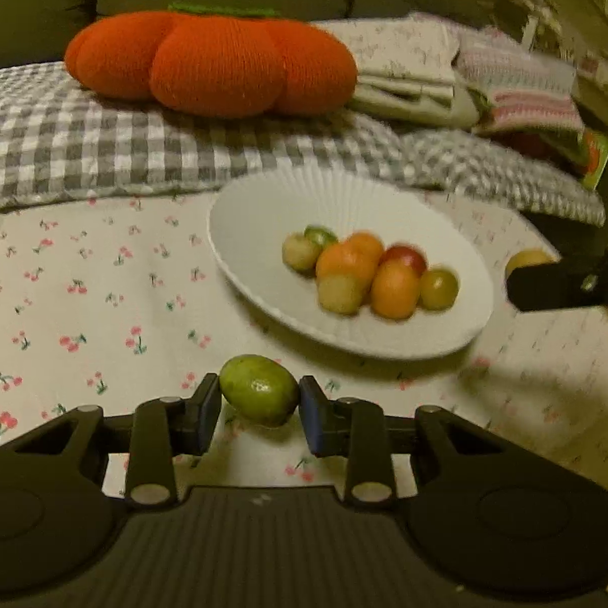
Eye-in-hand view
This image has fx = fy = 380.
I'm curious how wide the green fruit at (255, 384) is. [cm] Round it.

3 cm.

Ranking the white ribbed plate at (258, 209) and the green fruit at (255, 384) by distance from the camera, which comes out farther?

The white ribbed plate.

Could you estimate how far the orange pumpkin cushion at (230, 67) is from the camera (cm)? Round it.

30 cm.

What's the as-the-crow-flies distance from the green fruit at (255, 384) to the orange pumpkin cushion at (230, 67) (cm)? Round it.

29 cm.

